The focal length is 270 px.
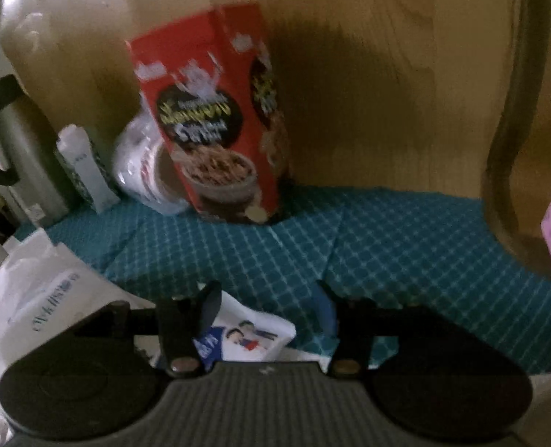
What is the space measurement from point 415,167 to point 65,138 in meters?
0.426

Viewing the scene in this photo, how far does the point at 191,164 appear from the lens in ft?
0.736

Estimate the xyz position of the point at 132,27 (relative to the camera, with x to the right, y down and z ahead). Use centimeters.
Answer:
(-17.3, -24.1, 23.5)

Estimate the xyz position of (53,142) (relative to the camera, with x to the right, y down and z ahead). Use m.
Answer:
(-0.353, -0.129, 0.312)

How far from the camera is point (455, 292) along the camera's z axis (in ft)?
0.538

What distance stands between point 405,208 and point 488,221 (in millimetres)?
90

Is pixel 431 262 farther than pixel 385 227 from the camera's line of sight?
No

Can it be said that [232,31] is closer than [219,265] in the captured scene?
Yes

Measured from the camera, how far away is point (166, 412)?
0.040m

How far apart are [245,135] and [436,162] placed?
210 mm

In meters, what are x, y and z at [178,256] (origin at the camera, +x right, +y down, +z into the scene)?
(-0.089, 0.030, 0.239)

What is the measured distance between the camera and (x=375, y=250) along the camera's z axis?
21.0cm

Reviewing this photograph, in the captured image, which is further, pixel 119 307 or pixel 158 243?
pixel 158 243

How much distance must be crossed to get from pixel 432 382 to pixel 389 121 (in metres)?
0.259

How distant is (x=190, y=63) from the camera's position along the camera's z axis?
15.8cm

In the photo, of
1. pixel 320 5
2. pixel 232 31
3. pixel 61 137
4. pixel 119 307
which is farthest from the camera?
pixel 61 137

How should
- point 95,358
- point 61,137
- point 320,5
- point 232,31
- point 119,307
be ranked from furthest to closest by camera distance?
point 61,137 > point 320,5 > point 232,31 > point 119,307 > point 95,358

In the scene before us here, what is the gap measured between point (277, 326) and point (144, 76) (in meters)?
0.207

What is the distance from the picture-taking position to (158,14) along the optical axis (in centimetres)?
21.8

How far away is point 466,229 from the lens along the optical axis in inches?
8.10

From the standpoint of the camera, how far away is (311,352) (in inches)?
6.15

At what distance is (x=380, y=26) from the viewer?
18.4 cm

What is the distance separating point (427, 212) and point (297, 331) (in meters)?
0.167
